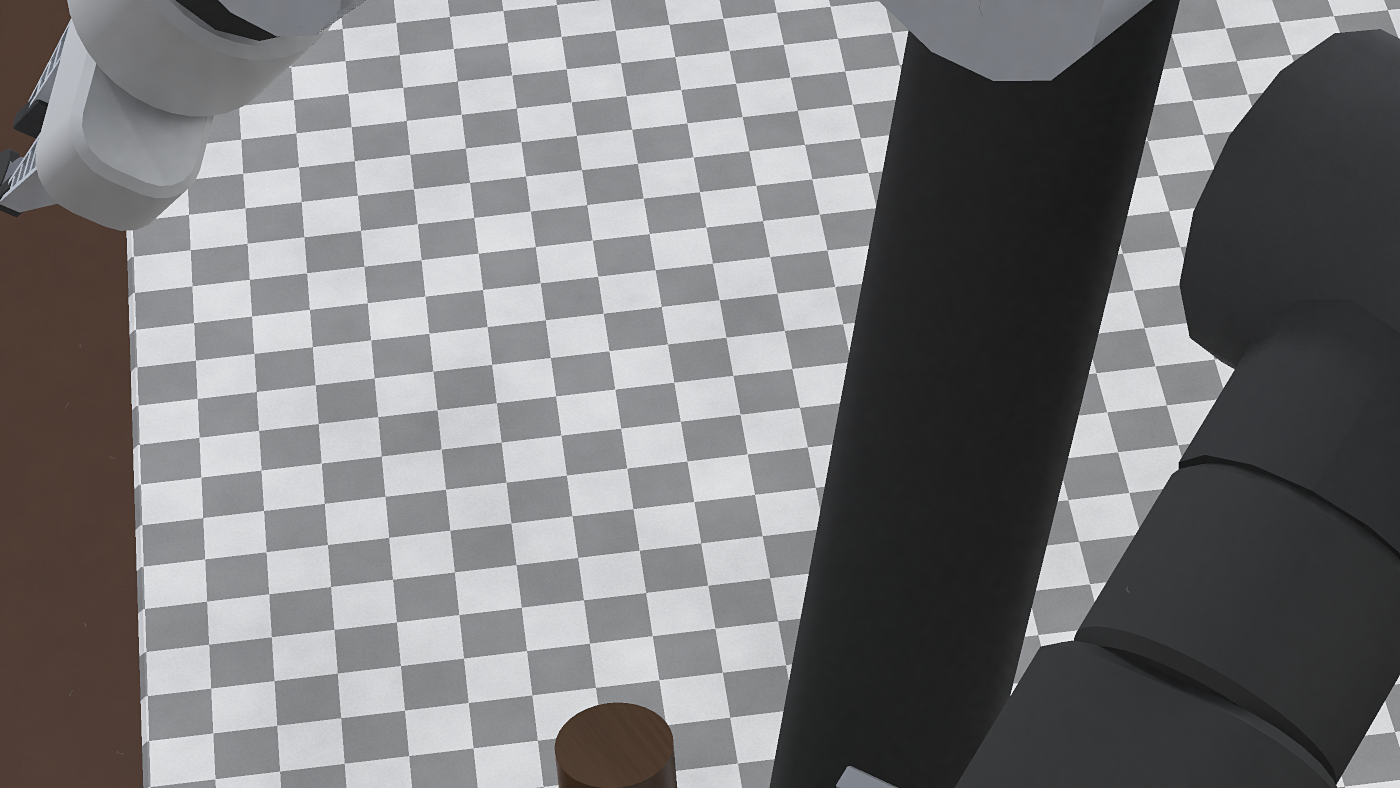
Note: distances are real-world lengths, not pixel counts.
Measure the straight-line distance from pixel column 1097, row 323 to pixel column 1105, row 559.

0.50 m.

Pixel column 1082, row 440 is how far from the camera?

1.68 m.

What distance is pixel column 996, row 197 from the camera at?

1.09 m.

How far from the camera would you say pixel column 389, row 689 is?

1.60 m.

